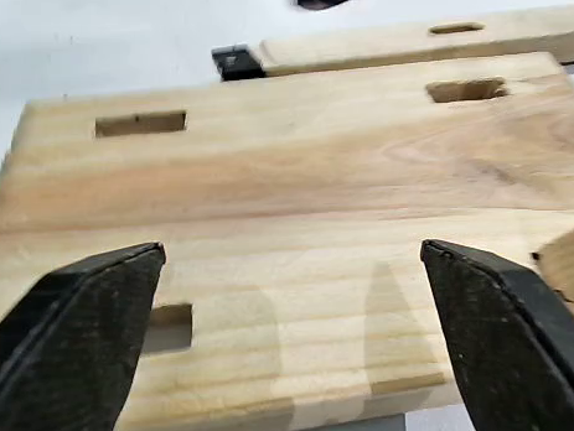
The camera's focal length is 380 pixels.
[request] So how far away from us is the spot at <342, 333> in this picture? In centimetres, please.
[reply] Approximately 10.2 cm.
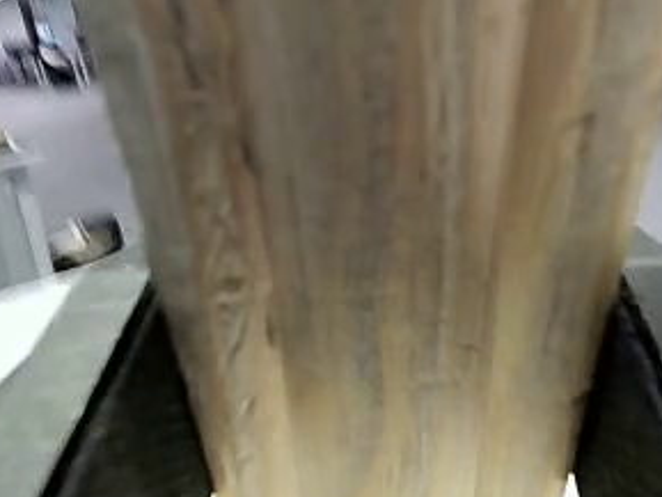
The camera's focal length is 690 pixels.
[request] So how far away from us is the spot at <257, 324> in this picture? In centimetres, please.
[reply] Approximately 6.8 cm.
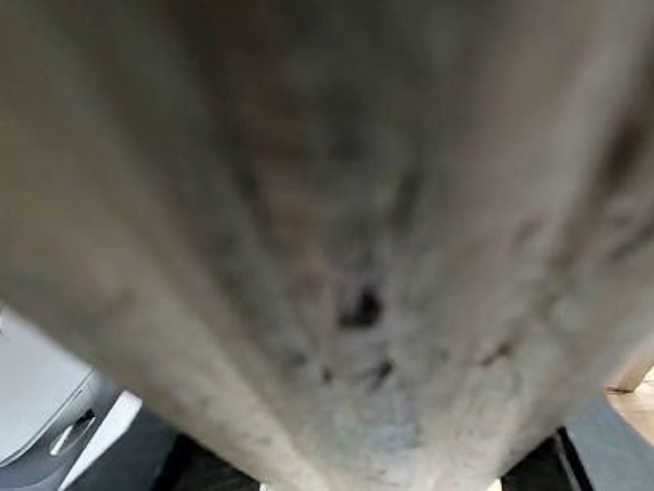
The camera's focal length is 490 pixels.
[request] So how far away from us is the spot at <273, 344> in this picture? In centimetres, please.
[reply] Approximately 5.3 cm.
